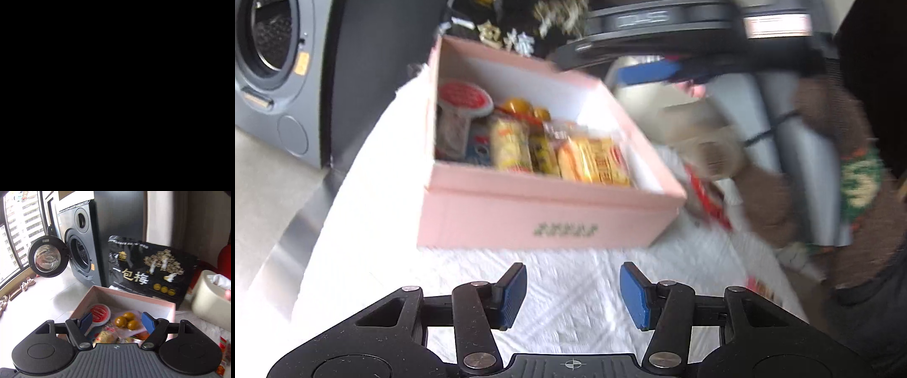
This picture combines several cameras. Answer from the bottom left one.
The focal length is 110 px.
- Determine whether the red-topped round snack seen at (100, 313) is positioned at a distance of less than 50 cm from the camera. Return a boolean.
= true
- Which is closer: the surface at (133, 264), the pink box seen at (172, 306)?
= pink box seen at (172, 306)
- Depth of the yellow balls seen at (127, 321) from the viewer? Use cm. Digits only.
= 22.7
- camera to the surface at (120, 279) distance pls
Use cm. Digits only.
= 32.2
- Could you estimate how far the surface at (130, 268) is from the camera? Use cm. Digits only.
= 29.2
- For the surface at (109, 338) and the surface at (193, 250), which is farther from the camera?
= surface at (193, 250)
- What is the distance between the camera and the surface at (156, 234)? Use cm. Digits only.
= 28.7
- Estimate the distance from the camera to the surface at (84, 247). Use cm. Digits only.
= 74.8
